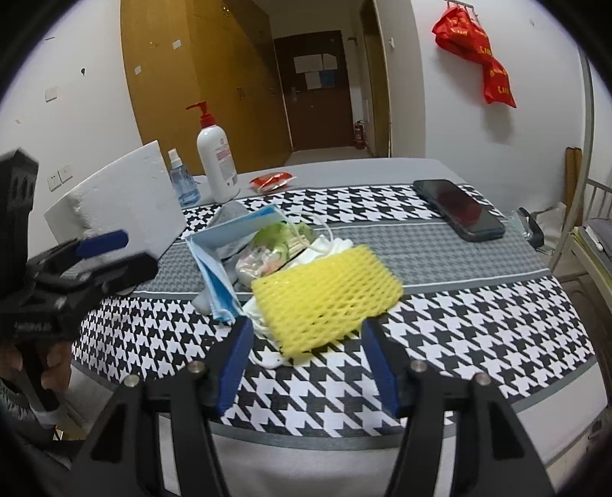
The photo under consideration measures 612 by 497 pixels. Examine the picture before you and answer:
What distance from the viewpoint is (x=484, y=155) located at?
0.997m

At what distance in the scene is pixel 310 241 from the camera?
24.9 centimetres

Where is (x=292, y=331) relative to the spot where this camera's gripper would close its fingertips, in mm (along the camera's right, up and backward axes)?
(-11, -13, -27)

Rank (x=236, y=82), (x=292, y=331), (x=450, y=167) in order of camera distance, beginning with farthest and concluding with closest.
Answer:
(x=236, y=82) → (x=450, y=167) → (x=292, y=331)

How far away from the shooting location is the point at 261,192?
1.310 feet

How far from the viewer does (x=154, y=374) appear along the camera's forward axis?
0.516 feet

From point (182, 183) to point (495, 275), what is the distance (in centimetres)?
54.3

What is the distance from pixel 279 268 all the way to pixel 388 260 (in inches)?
4.31

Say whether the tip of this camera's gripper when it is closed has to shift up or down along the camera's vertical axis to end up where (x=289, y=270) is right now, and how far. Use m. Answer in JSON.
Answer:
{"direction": "up", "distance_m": 0.028}

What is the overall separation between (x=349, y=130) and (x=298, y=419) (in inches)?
155.14

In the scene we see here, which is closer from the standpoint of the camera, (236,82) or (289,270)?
(289,270)

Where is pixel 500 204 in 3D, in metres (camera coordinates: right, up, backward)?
(1.342, 0.386, -1.169)

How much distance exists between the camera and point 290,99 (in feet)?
10.050

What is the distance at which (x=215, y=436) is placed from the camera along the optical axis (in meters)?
0.117

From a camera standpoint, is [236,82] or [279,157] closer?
[236,82]

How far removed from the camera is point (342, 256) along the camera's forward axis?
0.208 meters

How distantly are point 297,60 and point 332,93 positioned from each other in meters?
0.788

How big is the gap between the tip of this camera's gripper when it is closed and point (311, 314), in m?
0.037

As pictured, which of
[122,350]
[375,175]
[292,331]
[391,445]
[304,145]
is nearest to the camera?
[391,445]

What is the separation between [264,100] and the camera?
2222mm

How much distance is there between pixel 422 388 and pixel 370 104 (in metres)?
3.085

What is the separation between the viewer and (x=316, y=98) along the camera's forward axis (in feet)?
9.908

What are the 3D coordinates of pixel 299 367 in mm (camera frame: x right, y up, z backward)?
(-5, -77, -156)

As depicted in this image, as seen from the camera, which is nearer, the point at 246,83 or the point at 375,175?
the point at 375,175

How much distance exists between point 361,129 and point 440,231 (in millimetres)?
3576

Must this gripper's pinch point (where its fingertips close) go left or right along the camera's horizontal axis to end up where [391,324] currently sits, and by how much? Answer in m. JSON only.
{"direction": "right", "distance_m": 0.066}

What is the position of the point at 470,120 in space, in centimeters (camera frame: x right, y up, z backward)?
(91.6, 78.4, -89.2)
